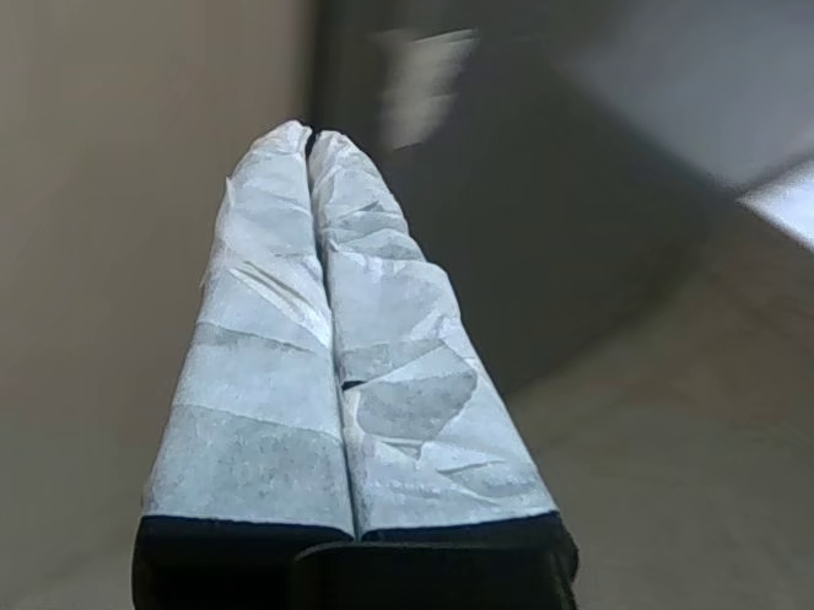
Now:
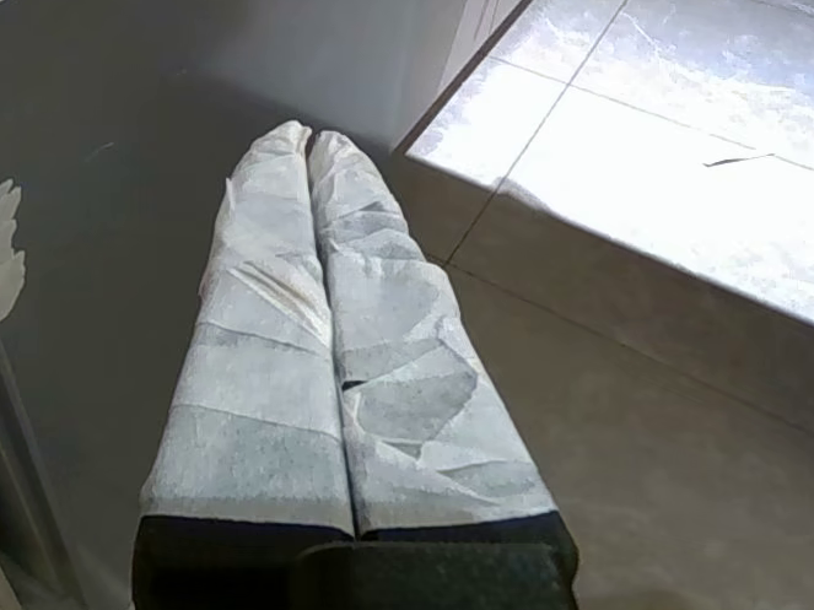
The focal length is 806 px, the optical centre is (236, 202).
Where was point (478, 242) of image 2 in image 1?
[802, 307]
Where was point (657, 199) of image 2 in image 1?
out of view
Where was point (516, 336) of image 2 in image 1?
out of view
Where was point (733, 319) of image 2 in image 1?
out of view
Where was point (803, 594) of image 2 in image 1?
out of view
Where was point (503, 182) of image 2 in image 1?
out of view
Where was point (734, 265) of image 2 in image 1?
out of view
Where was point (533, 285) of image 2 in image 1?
out of view
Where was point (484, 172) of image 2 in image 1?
out of view
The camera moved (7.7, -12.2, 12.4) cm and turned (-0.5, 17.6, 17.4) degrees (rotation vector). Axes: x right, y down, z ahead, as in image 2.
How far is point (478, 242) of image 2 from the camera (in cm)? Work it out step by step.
Match in image 1: (802, 307)
Lens distortion: small
With the camera's turn undone = (802, 307) rotated by (0.5, -17.6, -17.4) degrees = (496, 170)
Disparity in y = 170 - 242 = -72 px
Pixels from centre = 170 - 202 = -32 px
Depth = (focal length * move down - pixels from centre * move ahead) / disparity = (806 * (-12.2) - (-32) * 12.4) / (-72) = (-9833.2 - (-396.8)) / (-72) = -9436.4 / (-72) = 131.1 cm
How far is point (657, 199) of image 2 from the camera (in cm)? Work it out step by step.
Match in image 1: out of view, so can't triangulate
Depth by eye: about 140.8 cm
